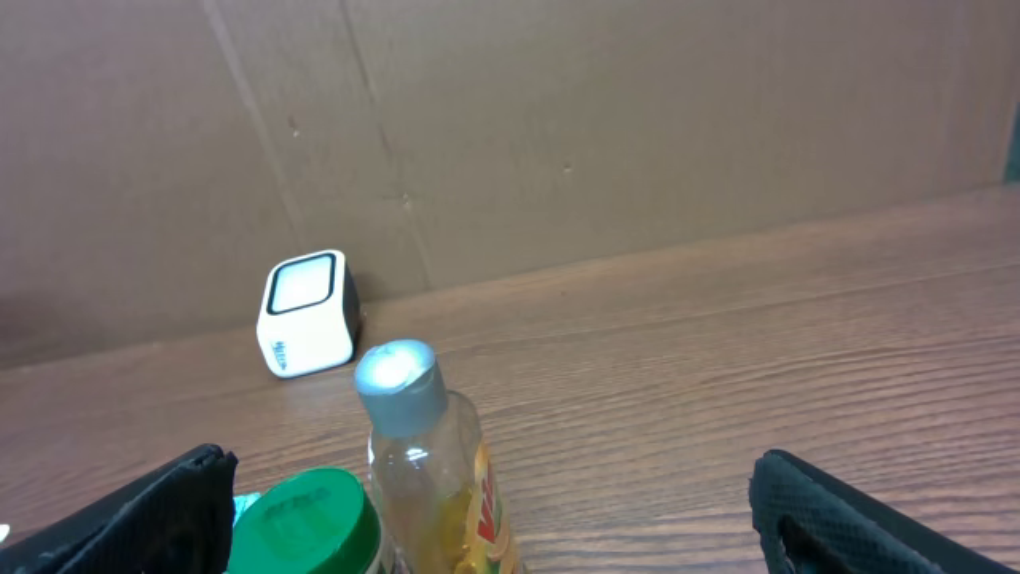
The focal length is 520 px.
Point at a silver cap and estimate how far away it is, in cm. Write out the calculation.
Position in the image: (399, 377)
Edges: (386, 343), (416, 434)
Size in the image = √((416 − 386)² + (434 − 343)²) = 96 px
Physical size ≈ 3.5 cm
Distance = focal length × physical size ÷ size in the image = 520 × 3.5 ÷ 96 = 19.0 cm
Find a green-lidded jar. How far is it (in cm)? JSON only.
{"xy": [306, 531], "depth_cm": 23.3}
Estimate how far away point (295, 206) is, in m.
0.628
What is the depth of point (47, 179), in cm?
63.6
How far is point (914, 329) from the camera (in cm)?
38.7
